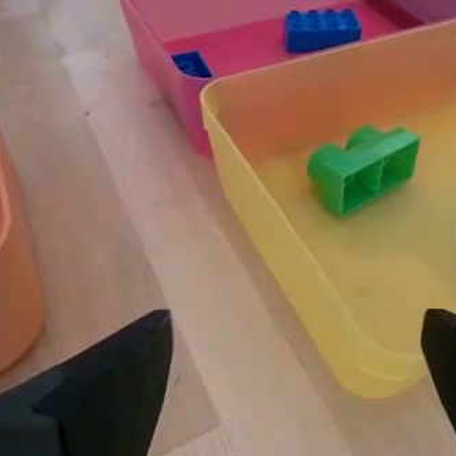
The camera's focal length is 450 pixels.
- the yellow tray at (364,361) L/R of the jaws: Right
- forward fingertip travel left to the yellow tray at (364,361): 4.4 centimetres
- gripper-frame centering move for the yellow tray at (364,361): Right by 3.0 centimetres; down by 4.0 centimetres
